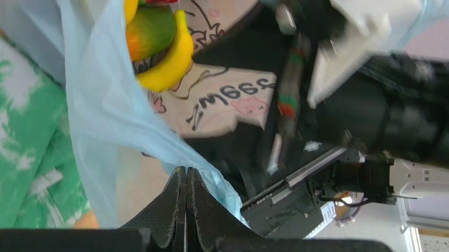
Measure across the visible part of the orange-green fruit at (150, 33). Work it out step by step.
Physical span: about 5.9 cm
Opposite edges: (150, 7), (151, 55)
Span in pixels = sqrt((151 - 150)^2 + (55 - 7)^2) = 48 px
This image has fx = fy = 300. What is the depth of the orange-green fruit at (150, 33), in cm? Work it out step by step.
Distance = focal length * physical span / span in pixels = 300 * 5.9 / 48 = 36.9 cm
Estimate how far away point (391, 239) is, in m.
0.770
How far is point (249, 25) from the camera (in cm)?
19.8
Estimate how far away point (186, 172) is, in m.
0.138
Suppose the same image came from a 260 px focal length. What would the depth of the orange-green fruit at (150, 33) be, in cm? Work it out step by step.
Distance = focal length * physical span / span in pixels = 260 * 5.9 / 48 = 32.0 cm
